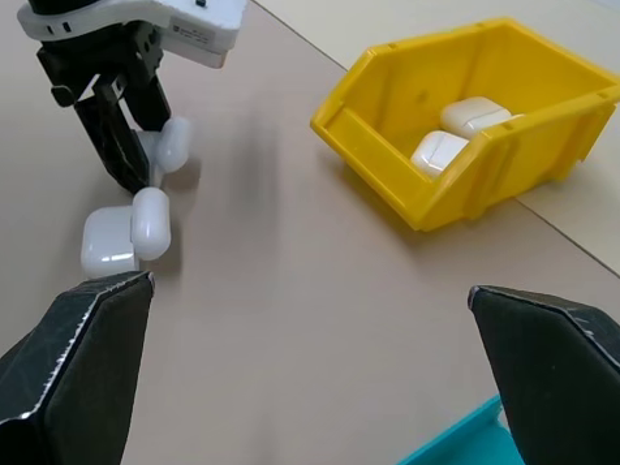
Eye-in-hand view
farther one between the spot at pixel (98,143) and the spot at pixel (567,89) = spot at pixel (567,89)
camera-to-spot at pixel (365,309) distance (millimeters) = 276
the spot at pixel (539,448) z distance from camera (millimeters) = 79
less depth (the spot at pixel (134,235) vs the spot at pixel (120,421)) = spot at pixel (120,421)
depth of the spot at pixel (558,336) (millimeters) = 75
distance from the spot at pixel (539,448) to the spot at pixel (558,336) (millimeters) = 19
